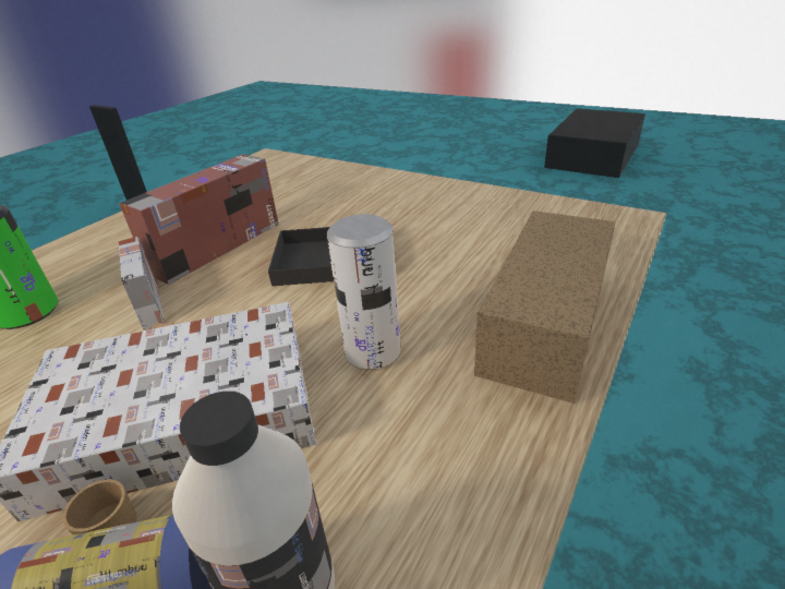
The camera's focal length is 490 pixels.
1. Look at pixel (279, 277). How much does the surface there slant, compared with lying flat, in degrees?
90
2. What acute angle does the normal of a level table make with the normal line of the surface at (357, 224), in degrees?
0
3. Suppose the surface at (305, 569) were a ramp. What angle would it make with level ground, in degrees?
90
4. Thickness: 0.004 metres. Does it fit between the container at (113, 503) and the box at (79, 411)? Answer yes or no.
Yes.
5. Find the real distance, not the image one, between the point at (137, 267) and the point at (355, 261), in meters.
0.262
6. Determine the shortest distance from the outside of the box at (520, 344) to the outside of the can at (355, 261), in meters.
0.071
